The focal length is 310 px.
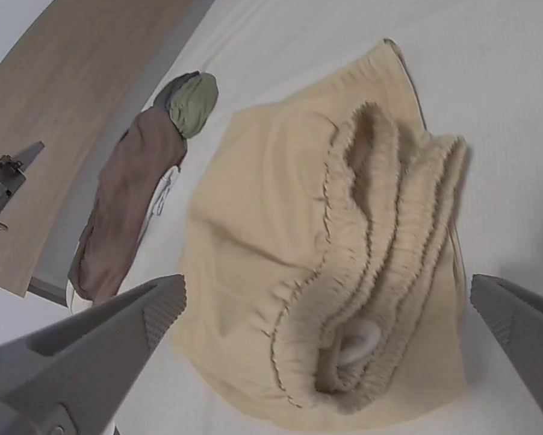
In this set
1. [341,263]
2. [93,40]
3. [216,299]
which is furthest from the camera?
[93,40]

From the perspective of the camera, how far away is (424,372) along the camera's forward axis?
0.137 metres

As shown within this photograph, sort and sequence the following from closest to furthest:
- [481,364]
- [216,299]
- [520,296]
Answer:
[520,296] < [481,364] < [216,299]

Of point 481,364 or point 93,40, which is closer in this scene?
point 481,364

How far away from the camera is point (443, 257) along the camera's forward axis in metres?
0.147

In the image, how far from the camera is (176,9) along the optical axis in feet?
3.378

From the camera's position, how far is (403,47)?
0.213m

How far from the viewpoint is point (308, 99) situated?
237 mm

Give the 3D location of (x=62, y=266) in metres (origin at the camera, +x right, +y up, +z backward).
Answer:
(-0.650, -0.183, -0.929)

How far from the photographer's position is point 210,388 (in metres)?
0.261

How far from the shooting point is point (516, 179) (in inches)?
4.98

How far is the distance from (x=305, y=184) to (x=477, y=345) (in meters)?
0.140

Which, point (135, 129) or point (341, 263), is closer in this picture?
point (341, 263)

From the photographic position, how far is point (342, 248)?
0.547 feet

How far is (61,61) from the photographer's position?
0.838m

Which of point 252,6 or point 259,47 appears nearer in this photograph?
point 259,47

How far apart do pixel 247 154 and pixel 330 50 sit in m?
0.148

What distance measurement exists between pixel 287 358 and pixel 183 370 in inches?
8.17

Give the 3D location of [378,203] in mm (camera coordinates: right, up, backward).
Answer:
(56, 6, -160)

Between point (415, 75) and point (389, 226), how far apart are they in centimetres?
12.4

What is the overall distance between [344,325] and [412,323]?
0.033 metres

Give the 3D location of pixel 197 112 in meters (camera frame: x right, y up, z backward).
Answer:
(-0.127, 0.167, -0.499)

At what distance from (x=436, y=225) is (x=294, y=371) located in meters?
0.096
